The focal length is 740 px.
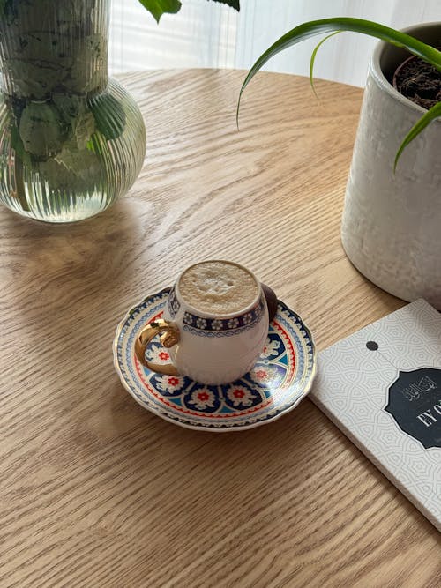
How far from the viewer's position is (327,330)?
2.28ft

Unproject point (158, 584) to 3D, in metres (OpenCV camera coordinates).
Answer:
(-0.04, 0.20, 0.50)

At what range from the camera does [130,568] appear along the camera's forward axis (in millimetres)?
510

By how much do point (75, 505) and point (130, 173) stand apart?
364 mm

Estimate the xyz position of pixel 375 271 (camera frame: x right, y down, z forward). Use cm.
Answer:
(16, -2, 74)

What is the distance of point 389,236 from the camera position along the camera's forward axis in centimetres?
71

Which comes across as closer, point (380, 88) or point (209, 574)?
point (209, 574)

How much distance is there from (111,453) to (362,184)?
1.14 ft

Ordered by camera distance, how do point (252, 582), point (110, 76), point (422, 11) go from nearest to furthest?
point (252, 582)
point (110, 76)
point (422, 11)

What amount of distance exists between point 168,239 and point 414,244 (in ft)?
0.84

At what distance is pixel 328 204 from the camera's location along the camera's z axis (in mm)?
850

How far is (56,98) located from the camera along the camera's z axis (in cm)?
68

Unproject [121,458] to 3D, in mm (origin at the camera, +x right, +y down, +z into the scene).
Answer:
(-78, 129, 579)

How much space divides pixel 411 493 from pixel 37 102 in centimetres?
47

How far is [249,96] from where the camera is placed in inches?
39.6

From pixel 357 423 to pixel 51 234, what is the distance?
386 millimetres

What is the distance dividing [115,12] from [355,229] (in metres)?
1.10

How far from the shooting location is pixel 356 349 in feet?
2.19

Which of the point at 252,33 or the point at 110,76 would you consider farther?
the point at 252,33

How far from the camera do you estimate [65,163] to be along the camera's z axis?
2.35 feet

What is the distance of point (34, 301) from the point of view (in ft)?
2.32

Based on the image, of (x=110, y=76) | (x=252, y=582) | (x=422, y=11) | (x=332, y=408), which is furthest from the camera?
(x=422, y=11)

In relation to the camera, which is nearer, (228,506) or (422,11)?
(228,506)
